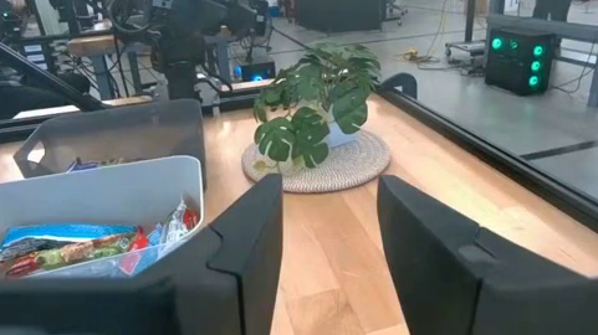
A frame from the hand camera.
Fingertips to the plant at x=317, y=92, what's the distance? Answer in a sentence.
Answer:
The distance from the fingertips to the plant at x=317, y=92 is 387 mm.
